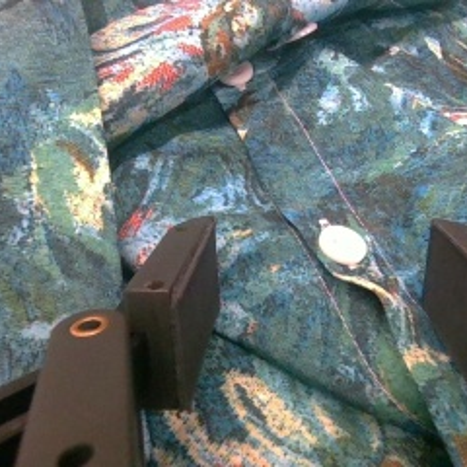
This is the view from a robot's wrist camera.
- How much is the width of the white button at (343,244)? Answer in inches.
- 0.5 in wide.
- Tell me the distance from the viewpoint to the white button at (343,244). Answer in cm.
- It's roughly 10.1 cm from the lens.
